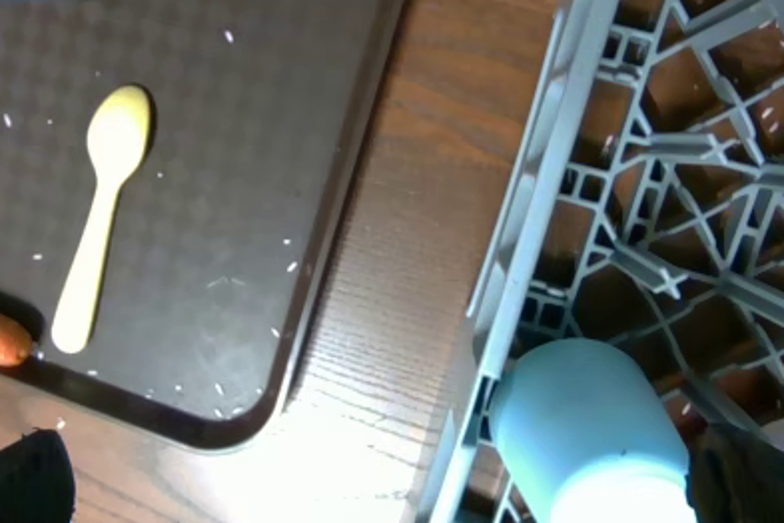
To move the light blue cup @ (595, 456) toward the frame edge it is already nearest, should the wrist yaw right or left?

left

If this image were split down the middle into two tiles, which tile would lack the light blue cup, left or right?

left

